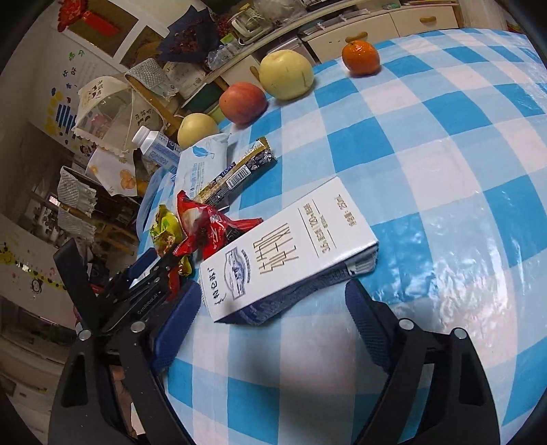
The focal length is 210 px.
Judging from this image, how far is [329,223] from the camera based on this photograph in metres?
0.121

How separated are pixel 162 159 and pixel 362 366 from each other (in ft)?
1.436

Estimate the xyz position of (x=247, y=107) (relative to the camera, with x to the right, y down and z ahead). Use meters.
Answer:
(-0.043, -0.182, 0.283)

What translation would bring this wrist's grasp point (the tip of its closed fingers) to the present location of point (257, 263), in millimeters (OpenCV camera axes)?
(-12, -13, 7)

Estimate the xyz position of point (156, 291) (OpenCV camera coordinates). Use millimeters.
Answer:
(-110, 59, 166)

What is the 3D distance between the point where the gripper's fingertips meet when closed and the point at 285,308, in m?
0.033

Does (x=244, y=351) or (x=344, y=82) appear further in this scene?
(x=344, y=82)

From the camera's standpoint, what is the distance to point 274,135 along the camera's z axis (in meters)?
0.258

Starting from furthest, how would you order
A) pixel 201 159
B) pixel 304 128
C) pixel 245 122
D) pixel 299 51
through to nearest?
1. pixel 299 51
2. pixel 245 122
3. pixel 201 159
4. pixel 304 128

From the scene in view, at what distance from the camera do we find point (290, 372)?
4.91 inches

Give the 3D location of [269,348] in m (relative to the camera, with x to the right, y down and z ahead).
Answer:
(-0.004, 0.093, 0.142)

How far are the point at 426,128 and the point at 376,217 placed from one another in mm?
99

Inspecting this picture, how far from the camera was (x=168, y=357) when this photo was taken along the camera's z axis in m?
0.067

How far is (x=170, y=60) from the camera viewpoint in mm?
897

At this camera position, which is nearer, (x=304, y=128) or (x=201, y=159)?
(x=304, y=128)

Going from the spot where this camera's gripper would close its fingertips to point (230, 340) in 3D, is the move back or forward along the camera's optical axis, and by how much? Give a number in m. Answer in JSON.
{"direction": "forward", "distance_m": 0.036}

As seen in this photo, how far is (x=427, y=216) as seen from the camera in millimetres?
114

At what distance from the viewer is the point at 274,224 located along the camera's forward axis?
14.3 cm

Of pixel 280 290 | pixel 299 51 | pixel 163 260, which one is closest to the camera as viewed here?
pixel 280 290

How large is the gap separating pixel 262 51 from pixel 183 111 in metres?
0.719

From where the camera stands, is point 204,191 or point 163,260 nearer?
point 163,260

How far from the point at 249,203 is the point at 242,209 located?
10 millimetres

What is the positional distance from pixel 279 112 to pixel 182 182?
173mm

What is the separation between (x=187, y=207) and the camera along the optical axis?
0.204 metres

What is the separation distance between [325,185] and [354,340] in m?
0.103

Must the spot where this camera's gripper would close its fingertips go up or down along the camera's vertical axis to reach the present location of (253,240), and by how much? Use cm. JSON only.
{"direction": "up", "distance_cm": 2.7}

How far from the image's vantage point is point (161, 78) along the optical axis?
1.015 m
